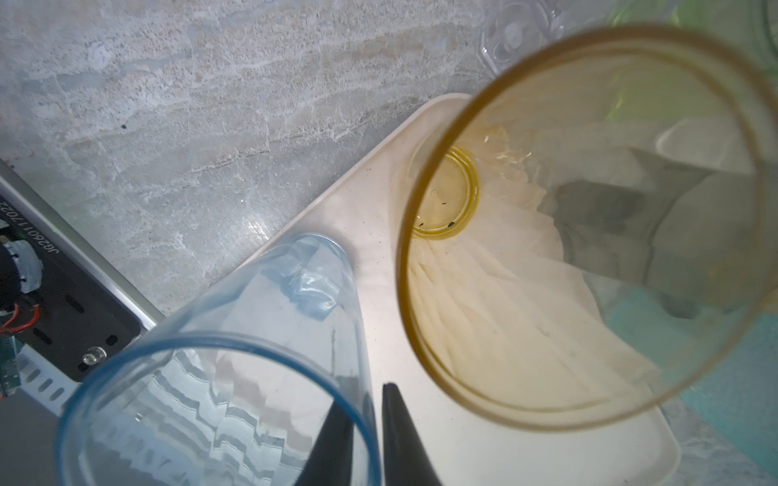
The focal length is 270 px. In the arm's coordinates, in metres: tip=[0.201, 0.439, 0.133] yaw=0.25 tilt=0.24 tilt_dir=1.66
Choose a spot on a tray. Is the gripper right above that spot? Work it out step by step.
Tray: pixel (625, 452)
Going straight down, the gripper lands at: (373, 398)
Error right in the image ~ 0.245 m
Error up in the image ~ -0.168 m
Image right, in the arm's axes = (cos(yaw), sin(yaw)) = (cos(0.25), sin(0.25)) = (0.969, 0.247)
Image up, in the arm's axes = (-sin(yaw), cos(yaw)) = (-0.247, 0.969)
Move = error right * image right + error up * image up = 0.245 * (0.969, 0.247) + (-0.168) * (-0.247, 0.969) = (0.279, -0.102) m
Goal = tip + move = (0.201, 0.439) + (0.279, -0.102) = (0.480, 0.337) m
Distance to move = sqrt(0.279**2 + (-0.102)**2) = 0.297 m
Lined up (within 0.02 m)? 0.297 >= 0.02, so no
